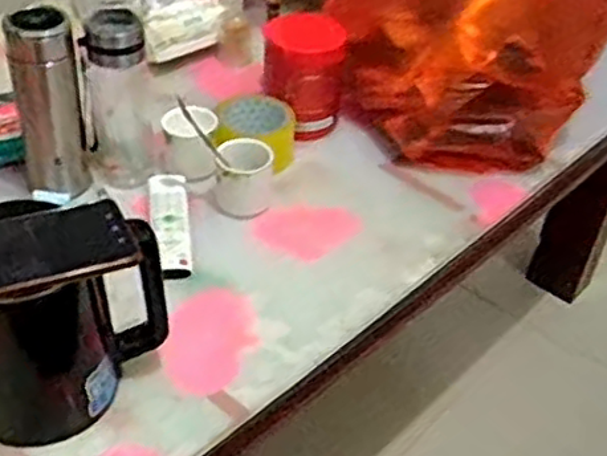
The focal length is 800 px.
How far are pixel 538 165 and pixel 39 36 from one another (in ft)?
1.99

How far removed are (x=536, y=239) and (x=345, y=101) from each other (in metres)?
0.65

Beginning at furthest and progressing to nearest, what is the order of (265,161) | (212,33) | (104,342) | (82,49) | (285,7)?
(285,7), (212,33), (265,161), (82,49), (104,342)

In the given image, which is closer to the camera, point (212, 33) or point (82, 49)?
point (82, 49)

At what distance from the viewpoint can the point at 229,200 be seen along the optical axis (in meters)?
0.94

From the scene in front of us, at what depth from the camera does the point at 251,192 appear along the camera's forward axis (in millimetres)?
938

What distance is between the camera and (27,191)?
0.92m

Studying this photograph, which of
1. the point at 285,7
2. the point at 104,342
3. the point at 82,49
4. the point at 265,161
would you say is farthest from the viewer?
the point at 285,7

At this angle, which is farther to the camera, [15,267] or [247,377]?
[247,377]

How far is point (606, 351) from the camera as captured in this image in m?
1.48

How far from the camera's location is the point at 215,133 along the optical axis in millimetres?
944

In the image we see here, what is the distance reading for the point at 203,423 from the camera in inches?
27.61

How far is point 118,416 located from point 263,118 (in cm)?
44.8

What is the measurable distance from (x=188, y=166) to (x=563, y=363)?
0.88 m

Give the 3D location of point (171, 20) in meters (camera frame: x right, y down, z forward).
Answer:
(-0.183, -0.288, 1.117)

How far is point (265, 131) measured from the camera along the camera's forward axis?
3.269ft

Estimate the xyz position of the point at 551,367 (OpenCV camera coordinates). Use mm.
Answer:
(464, 261, 1502)

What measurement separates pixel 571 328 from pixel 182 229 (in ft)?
3.03

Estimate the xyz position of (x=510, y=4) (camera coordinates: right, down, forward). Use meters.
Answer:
(0.267, -0.287, 1.037)

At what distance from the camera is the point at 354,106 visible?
1.02 metres

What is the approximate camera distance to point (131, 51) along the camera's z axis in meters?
0.87

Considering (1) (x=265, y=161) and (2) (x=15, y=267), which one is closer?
(2) (x=15, y=267)

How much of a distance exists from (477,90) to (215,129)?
312 mm
